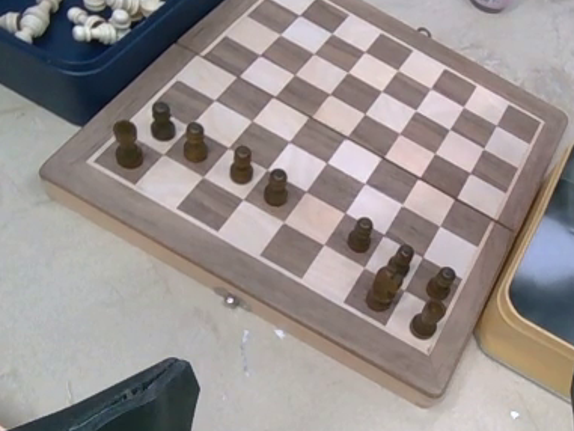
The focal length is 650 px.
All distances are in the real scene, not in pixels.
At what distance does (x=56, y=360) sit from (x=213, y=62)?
23.6 cm

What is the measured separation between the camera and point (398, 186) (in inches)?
18.31

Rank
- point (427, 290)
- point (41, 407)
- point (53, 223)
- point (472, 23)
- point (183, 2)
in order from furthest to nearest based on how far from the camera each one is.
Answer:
1. point (472, 23)
2. point (183, 2)
3. point (53, 223)
4. point (427, 290)
5. point (41, 407)

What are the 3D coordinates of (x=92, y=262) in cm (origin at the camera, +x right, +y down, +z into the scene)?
(-11.8, 3.1, 43.9)

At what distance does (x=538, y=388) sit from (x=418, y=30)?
317 mm

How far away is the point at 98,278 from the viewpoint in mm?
433

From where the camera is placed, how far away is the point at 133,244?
17.57 inches

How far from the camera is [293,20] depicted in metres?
0.544

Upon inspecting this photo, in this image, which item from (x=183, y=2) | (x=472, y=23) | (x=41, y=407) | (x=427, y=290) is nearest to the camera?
(x=41, y=407)

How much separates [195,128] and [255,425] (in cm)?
19.2

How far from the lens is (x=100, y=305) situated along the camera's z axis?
0.424 meters

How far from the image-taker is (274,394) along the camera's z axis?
40.2cm

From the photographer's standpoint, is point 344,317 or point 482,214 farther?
point 482,214

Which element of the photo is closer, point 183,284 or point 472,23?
point 183,284

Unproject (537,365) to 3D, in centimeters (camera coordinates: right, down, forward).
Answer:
(16.5, 9.9, 40.2)

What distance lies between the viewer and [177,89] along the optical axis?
19.23 inches

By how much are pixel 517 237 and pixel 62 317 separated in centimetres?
30.7

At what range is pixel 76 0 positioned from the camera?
0.551m

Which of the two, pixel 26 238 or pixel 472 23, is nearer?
pixel 26 238

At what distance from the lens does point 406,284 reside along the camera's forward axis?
423 mm

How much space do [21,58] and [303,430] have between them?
29.7cm

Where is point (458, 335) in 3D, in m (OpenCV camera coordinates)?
(0.111, 0.078, 0.406)

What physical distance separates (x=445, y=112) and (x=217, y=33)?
18.4 cm
